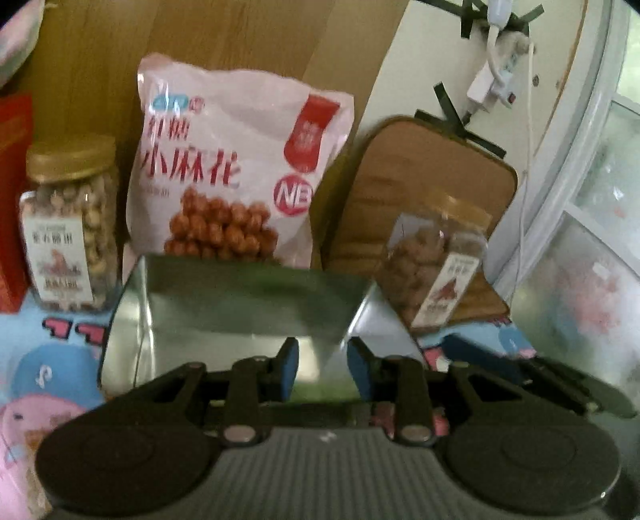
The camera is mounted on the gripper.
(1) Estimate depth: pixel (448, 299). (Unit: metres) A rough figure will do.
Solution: 0.32 metres
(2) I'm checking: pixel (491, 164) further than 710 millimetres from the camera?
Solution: no
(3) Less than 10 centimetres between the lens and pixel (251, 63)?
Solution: no
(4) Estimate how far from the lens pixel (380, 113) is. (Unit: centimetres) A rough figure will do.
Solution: 33 centimetres
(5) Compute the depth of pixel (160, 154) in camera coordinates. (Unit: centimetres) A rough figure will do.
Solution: 21 centimetres
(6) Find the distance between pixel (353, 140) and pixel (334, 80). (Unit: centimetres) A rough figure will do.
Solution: 8 centimetres
